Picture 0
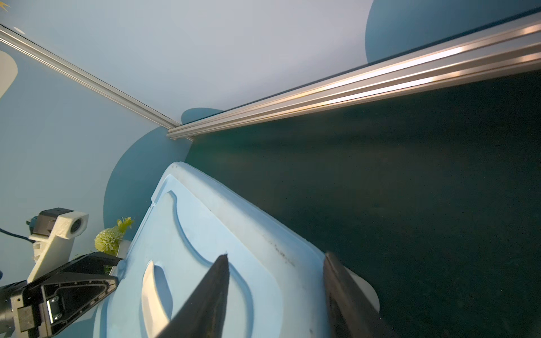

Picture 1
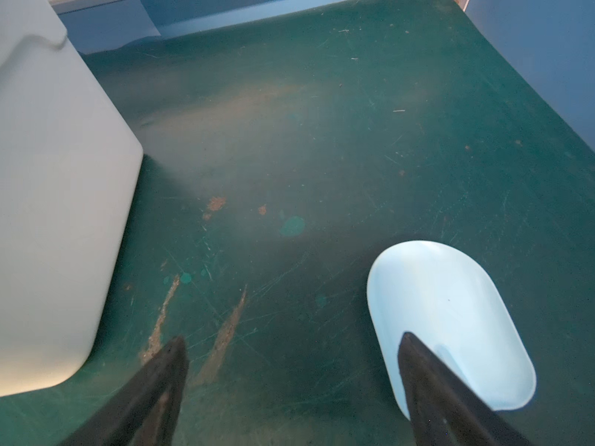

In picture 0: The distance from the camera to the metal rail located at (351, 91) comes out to 25 centimeters.
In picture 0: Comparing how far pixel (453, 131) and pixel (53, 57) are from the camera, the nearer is pixel (453, 131).
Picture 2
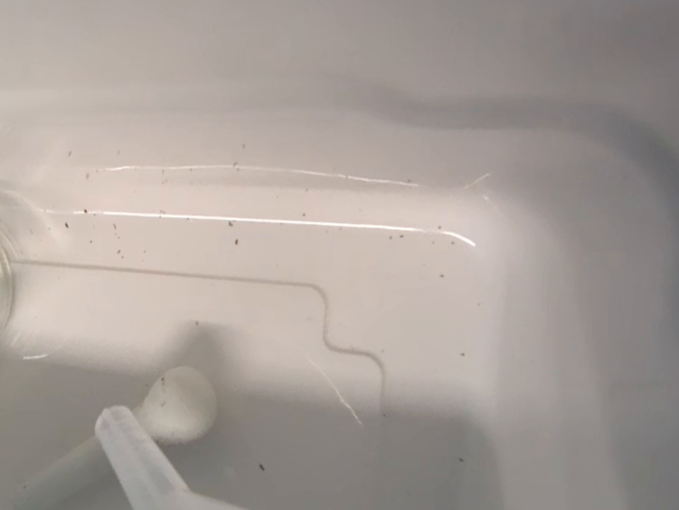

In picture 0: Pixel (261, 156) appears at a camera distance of 46 centimeters.
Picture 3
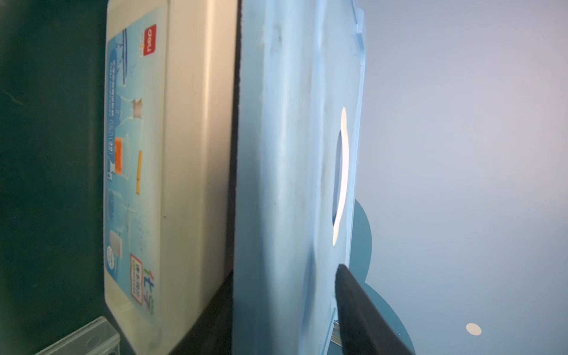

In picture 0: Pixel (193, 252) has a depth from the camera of 17 centimeters.
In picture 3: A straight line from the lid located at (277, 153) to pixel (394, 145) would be 44 centimeters long.
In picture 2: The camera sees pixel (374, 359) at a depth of 22 centimeters.
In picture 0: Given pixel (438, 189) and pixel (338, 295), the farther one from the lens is pixel (438, 189).
